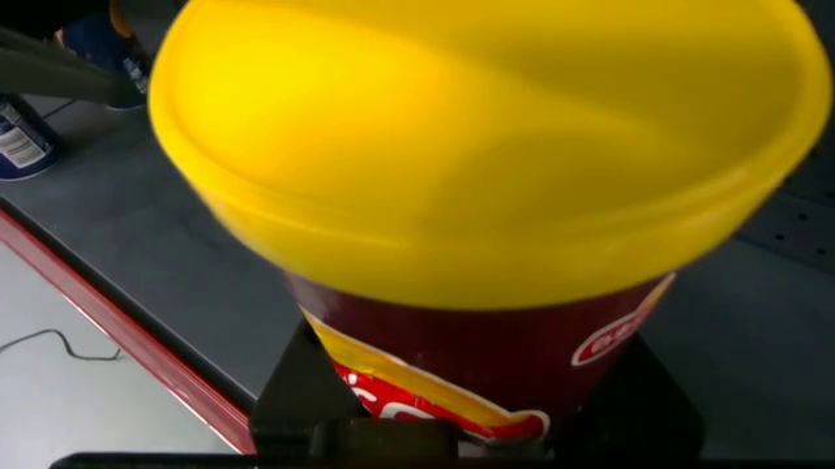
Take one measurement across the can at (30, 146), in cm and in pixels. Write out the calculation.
Real size: about 6.7 cm
Edges: (30, 104), (30, 176)
Size in pixels = 176 - 104 = 72 px
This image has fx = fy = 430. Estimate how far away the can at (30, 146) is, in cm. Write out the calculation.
Distance from the camera = focal length * real size / size in pixels = 430 * 6.7 / 72 = 40.0 cm
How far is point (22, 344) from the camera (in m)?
1.250
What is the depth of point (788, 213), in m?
0.272
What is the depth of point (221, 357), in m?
0.275
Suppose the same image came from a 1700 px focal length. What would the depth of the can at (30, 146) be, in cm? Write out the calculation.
Distance from the camera = focal length * real size / size in pixels = 1700 * 6.7 / 72 = 158.2 cm
